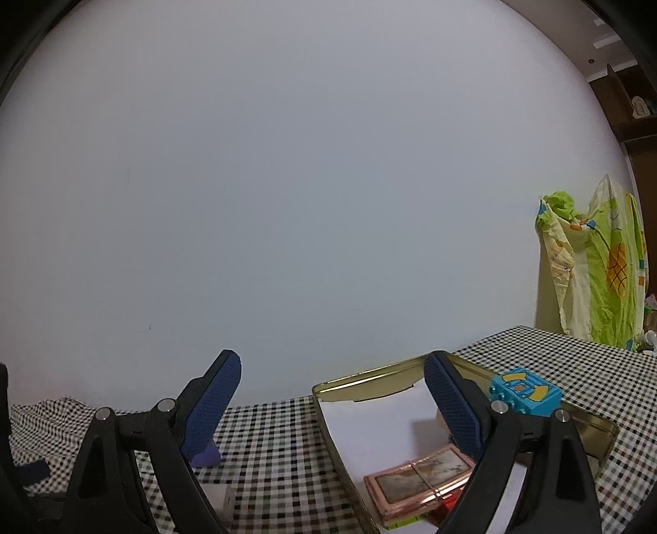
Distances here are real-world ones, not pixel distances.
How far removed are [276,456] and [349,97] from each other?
1.757 feet

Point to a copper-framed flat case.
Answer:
(419,481)

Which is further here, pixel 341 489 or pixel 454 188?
pixel 454 188

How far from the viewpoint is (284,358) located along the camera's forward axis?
0.372 meters

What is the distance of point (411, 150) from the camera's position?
0.395 m

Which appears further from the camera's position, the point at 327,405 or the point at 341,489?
the point at 327,405

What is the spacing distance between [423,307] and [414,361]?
0.115 metres

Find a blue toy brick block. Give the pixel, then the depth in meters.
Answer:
[526,392], 0.141 meters

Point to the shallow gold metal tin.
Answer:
[329, 411]

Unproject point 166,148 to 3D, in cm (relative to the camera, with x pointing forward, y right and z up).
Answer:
(30.0, -26.8, 20.7)

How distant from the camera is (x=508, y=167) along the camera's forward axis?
0.456 meters

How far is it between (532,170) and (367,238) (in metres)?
0.534

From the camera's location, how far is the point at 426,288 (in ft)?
1.386

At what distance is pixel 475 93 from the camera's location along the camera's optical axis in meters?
0.418

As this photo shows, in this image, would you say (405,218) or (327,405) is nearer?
(327,405)

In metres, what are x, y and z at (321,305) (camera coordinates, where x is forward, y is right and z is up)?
(0.381, -0.020, -0.040)

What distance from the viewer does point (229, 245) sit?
34.3 cm

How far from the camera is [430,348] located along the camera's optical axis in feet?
1.428

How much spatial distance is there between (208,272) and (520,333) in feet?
2.021

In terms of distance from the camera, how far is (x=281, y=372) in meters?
0.371
